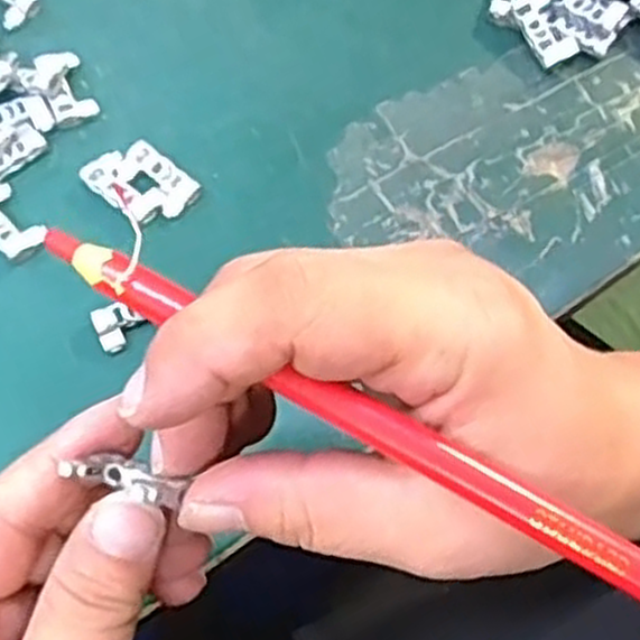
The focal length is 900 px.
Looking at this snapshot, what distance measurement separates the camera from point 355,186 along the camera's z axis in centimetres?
33.2

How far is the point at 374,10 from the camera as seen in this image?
1.188 feet

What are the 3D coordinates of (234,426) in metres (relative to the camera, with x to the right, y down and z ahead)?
(-0.019, 0.024, 0.204)

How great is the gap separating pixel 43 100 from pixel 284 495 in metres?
0.214

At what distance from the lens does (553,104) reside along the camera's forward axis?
34.1 cm

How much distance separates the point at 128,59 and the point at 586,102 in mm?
178

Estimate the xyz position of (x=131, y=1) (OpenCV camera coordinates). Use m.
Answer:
(-0.075, -0.127, 0.361)

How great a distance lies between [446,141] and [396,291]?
18.9 cm

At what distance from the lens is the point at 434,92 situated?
0.345 metres

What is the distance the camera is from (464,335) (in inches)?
6.61

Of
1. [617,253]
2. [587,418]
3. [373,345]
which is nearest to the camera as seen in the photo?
[373,345]

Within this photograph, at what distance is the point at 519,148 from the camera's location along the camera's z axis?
0.335 metres

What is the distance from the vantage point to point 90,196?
1.087 feet

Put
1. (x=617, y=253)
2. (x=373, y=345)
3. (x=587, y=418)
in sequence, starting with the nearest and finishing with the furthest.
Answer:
(x=373, y=345) → (x=587, y=418) → (x=617, y=253)

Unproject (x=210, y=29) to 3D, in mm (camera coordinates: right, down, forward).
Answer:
(-43, -115, 358)

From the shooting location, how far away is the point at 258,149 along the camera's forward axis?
33.8 centimetres

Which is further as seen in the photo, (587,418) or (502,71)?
(502,71)

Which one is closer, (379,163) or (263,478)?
(263,478)

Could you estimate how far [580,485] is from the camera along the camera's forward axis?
0.182 m

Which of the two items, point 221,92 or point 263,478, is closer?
point 263,478

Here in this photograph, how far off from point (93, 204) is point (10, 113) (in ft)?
0.153

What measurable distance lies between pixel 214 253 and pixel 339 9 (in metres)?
0.116

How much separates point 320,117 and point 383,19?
0.054 meters
